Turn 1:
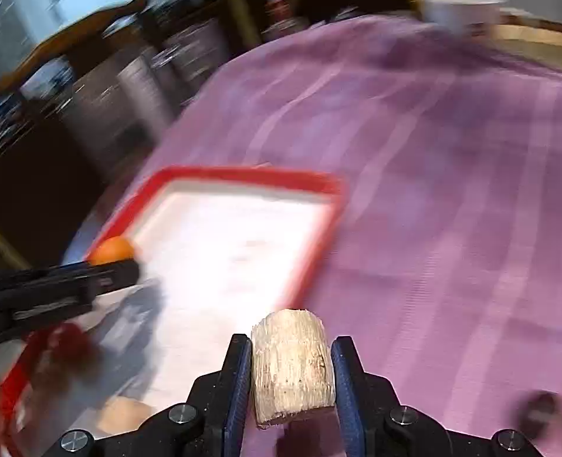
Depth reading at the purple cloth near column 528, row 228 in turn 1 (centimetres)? 21.3 centimeters or so.
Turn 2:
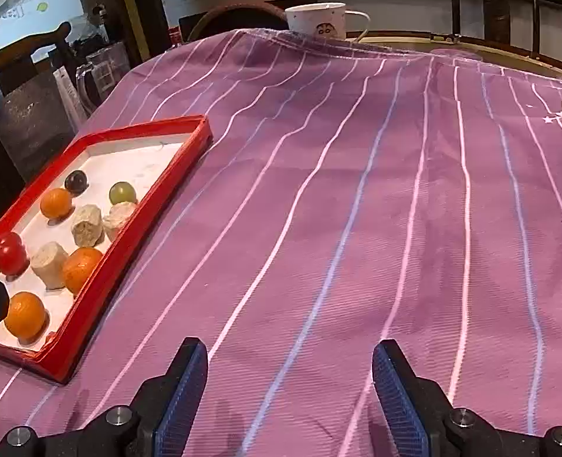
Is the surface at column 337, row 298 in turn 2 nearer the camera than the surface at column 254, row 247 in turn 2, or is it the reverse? The surface at column 337, row 298 in turn 2 is closest.
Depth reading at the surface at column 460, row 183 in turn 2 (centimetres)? The surface at column 460, row 183 in turn 2 sits about 26.1 centimeters away.
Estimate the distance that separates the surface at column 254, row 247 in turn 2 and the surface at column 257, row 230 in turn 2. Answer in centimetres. I get 1.8 centimeters.
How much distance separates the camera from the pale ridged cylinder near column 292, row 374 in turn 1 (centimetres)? Approximately 10.6 centimeters.
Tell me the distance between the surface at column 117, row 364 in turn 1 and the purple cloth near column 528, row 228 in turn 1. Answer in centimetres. 31.7 centimeters or so.
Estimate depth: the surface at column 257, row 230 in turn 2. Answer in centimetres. Around 25.9 centimeters.
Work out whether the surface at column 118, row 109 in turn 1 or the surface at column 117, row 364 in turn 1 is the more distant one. The surface at column 118, row 109 in turn 1, by depth.
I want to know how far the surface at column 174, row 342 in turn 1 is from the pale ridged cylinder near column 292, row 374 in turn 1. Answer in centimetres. About 15.7 centimeters apart.
